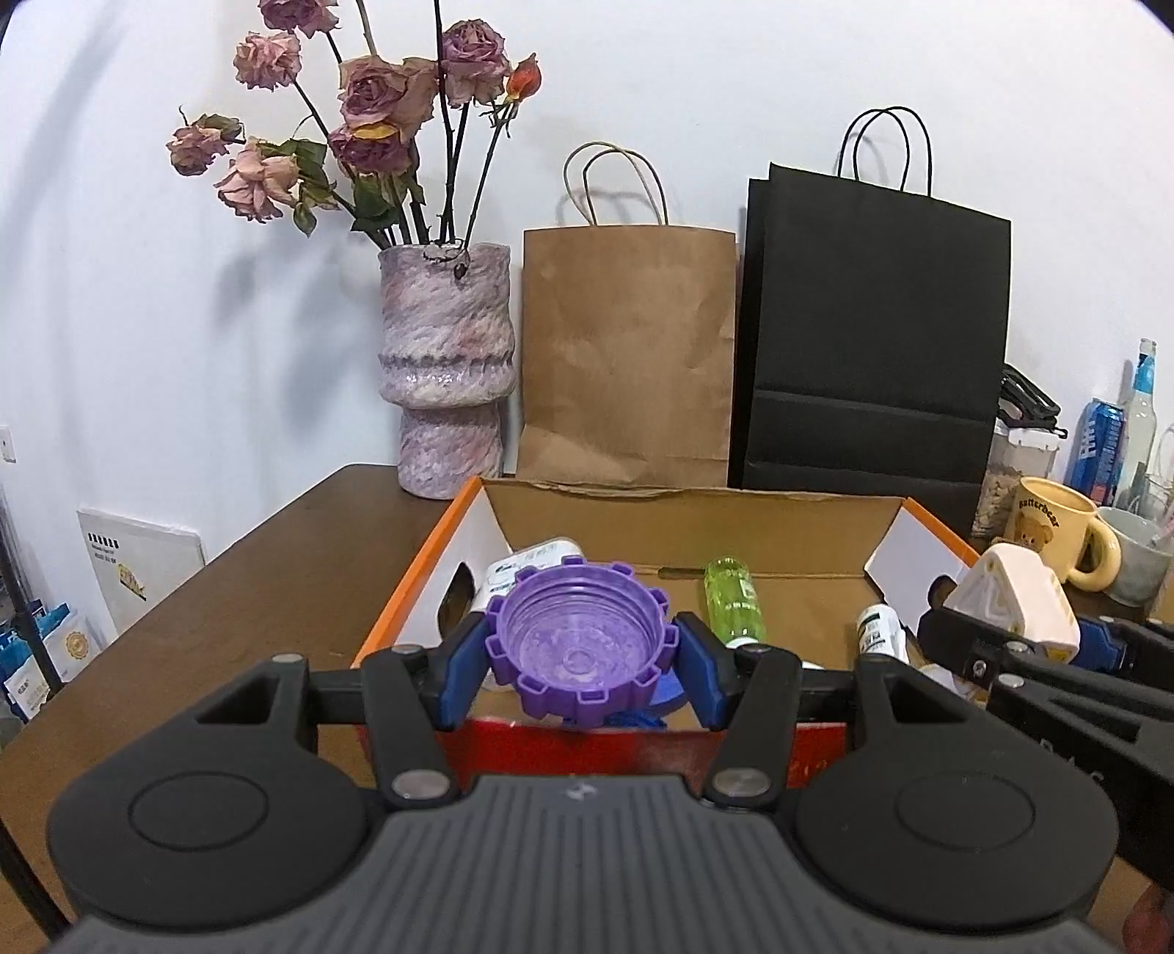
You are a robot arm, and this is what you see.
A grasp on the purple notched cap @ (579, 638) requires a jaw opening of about 48 mm.
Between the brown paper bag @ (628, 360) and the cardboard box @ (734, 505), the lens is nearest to the cardboard box.
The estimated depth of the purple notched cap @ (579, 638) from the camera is 149 mm.
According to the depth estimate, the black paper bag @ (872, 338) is 419 mm from the camera.
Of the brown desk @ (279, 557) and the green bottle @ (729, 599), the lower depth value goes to the green bottle.
